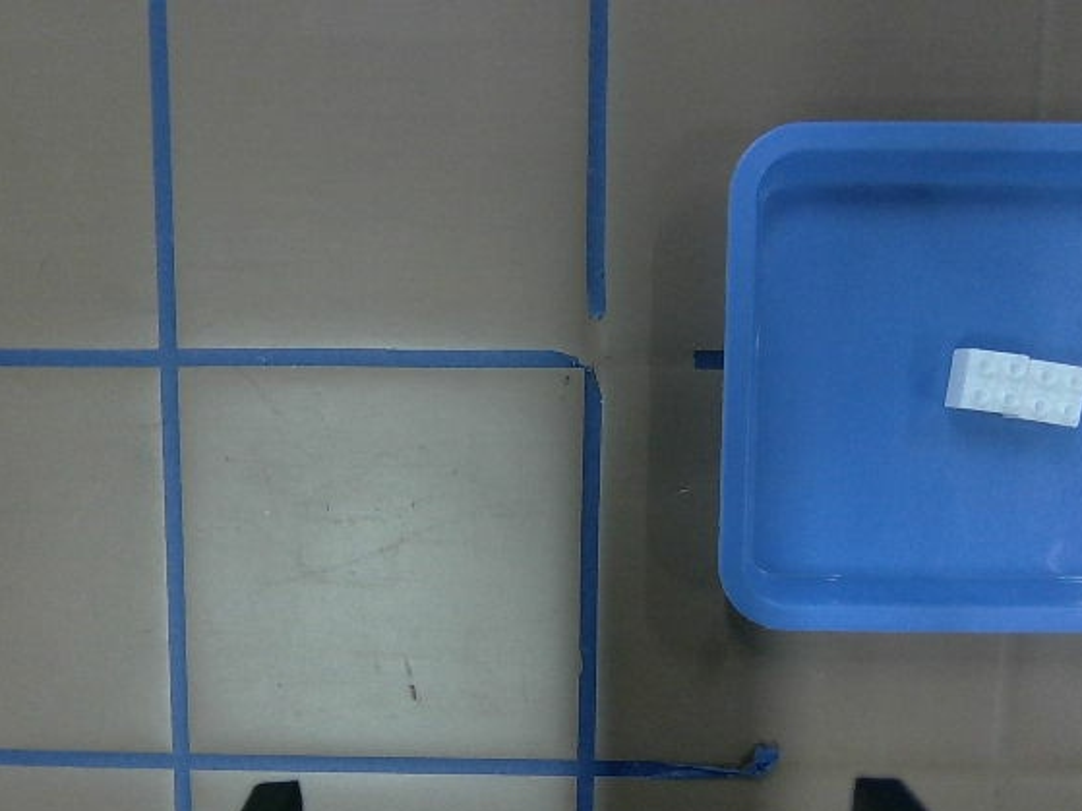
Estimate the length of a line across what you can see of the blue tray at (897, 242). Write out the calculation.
Actual size ≈ 26.3 cm
Edge pixels: (923, 124), (923, 630)
Size in pixels = 630 - 124 = 506 px
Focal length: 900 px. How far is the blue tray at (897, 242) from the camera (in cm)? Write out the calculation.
Distance = focal length · actual size / size in pixels = 900 · 26.3 / 506 = 46.8 cm
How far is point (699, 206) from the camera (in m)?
0.494
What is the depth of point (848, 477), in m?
0.507
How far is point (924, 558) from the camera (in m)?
0.510
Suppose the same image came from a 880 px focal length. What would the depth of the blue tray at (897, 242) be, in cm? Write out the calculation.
Distance = focal length · actual size / size in pixels = 880 · 26.3 / 506 = 45.7 cm
